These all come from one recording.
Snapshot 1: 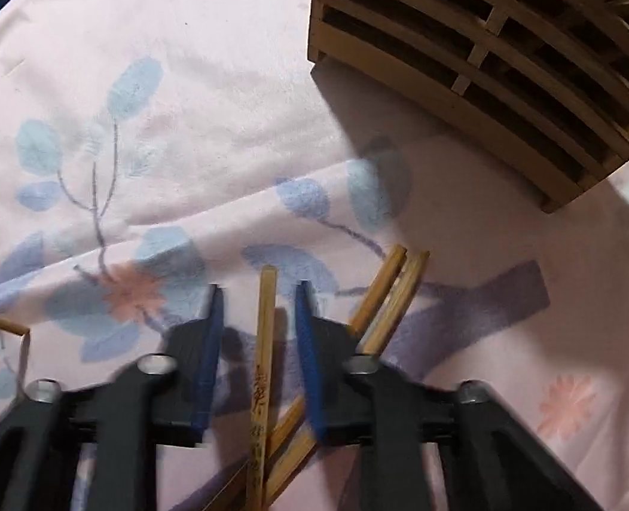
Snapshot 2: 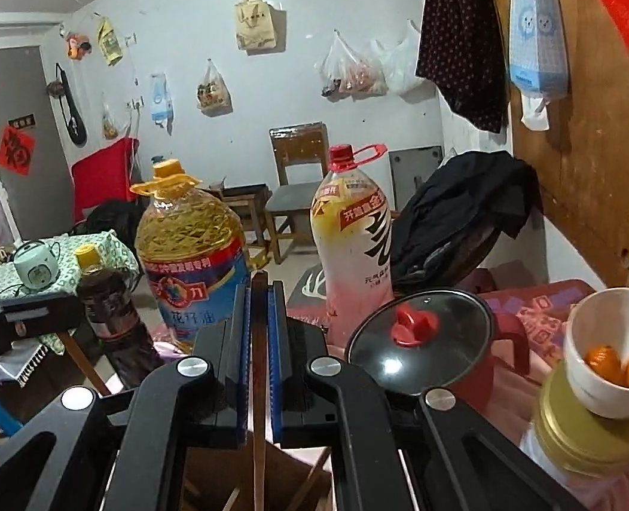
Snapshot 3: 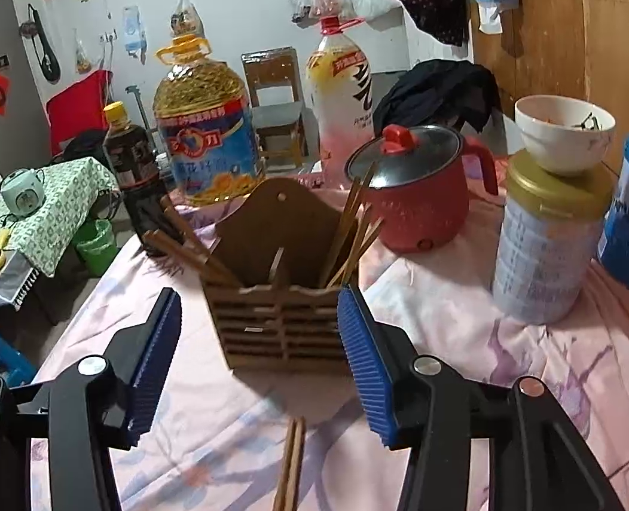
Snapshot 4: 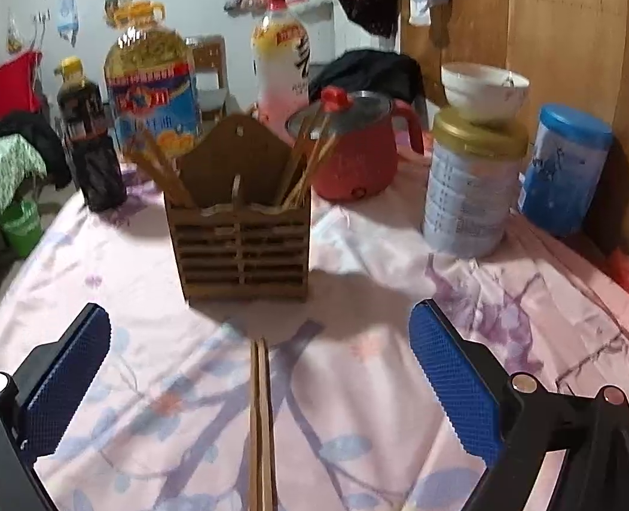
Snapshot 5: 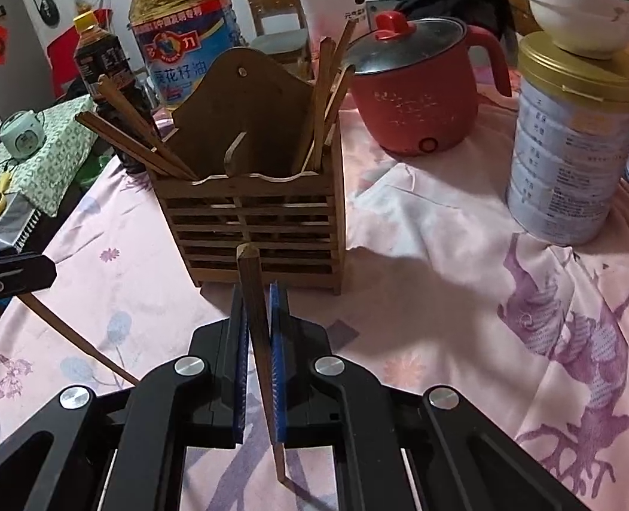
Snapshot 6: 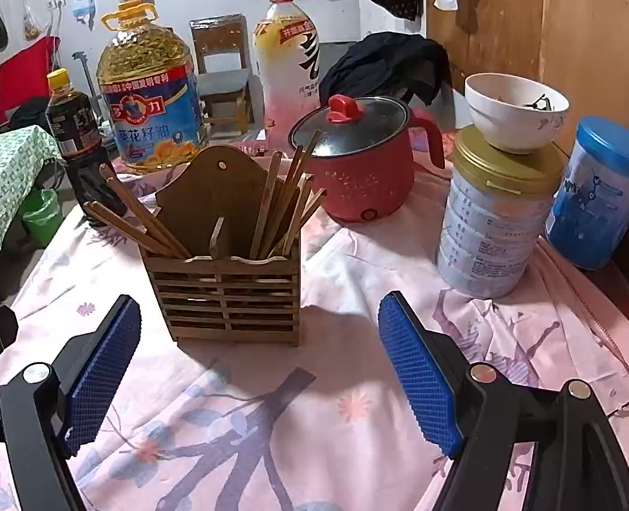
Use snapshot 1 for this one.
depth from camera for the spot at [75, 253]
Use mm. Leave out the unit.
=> 139
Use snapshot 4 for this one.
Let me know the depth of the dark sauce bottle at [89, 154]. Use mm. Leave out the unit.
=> 495
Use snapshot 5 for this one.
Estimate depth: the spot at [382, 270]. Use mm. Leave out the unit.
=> 330
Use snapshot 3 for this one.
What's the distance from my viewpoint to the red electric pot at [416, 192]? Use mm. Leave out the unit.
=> 431
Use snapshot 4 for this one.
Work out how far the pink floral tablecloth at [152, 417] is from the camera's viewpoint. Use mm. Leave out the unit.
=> 293
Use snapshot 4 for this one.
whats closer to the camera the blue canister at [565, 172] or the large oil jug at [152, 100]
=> blue canister
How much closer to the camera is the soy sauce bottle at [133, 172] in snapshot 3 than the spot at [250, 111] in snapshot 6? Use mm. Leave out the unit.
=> 1742
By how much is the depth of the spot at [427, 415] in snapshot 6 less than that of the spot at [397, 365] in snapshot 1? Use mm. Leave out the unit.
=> 41
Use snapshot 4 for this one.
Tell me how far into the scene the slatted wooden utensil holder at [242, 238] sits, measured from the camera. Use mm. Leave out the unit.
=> 368
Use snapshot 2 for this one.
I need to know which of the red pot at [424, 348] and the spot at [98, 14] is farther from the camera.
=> spot at [98, 14]
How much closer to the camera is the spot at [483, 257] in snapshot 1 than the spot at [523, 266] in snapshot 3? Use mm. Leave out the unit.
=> 215
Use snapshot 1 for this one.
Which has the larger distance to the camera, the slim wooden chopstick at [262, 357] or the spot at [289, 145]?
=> spot at [289, 145]
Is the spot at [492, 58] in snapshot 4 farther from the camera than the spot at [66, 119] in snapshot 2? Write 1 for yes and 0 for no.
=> 0
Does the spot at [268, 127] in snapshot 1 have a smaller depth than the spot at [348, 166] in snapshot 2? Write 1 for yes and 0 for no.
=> 1
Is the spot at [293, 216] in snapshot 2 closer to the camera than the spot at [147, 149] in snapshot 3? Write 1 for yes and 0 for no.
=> 0
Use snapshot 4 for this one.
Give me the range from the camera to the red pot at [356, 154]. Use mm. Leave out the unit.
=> 501
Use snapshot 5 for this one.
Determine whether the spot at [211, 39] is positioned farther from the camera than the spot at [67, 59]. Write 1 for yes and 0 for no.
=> 0
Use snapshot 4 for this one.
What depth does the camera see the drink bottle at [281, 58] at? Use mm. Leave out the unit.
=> 549
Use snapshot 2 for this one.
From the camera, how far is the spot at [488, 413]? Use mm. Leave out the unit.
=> 398
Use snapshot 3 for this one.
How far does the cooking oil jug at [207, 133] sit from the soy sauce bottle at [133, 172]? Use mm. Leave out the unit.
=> 136
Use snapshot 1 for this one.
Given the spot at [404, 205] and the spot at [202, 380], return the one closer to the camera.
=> spot at [202, 380]
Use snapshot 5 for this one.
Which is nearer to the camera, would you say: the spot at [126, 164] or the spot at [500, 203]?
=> spot at [500, 203]
